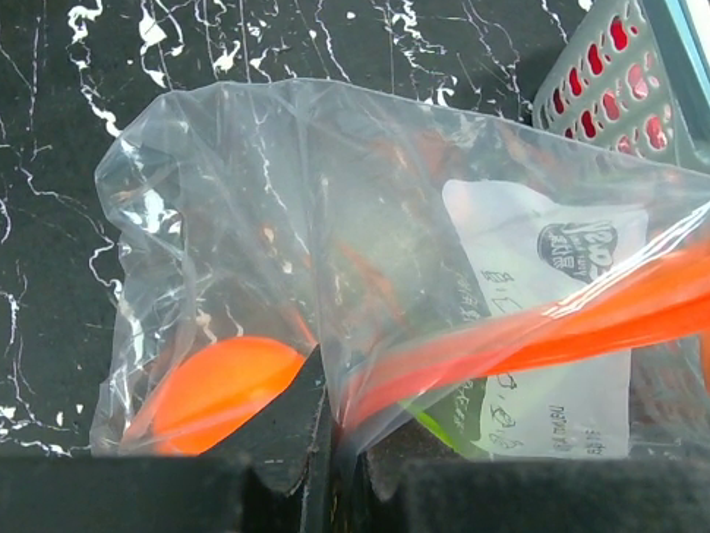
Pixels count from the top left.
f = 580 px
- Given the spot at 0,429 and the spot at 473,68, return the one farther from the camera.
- The spot at 473,68.
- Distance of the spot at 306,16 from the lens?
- 14.0 inches.
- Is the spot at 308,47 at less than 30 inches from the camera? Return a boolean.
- True
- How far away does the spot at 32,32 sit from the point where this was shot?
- 13.4 inches.
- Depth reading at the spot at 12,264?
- 12.6 inches.
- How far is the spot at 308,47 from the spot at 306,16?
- 0.8 inches.
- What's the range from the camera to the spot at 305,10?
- 14.0 inches.
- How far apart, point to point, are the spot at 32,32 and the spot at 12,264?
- 5.5 inches.
